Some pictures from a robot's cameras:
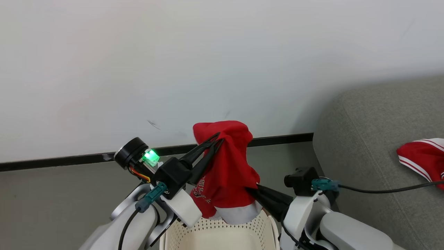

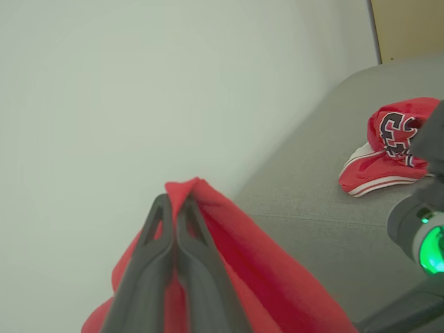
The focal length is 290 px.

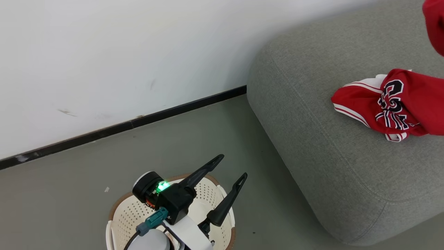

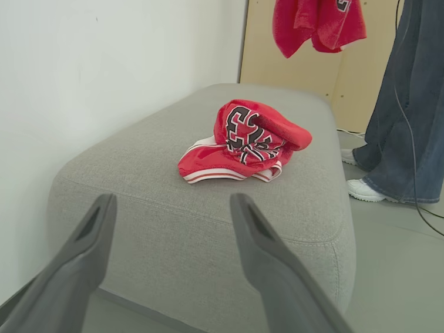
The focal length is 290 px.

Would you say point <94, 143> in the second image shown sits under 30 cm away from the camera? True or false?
False.
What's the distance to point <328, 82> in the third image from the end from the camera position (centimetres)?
123.5 cm.
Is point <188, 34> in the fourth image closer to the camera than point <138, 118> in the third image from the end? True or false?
False.
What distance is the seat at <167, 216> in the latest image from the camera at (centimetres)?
44.2 cm.
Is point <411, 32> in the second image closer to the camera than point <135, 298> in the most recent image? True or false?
False.
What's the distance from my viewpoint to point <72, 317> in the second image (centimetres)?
49.4 cm.
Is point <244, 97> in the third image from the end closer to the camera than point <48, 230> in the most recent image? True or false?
False.
